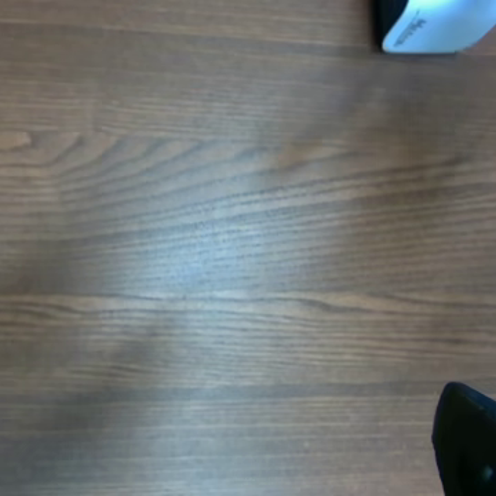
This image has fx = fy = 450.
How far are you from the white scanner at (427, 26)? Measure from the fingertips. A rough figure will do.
I estimate 38 cm.
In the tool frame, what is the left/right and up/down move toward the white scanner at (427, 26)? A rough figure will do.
Move 19 cm right and 8 cm up.
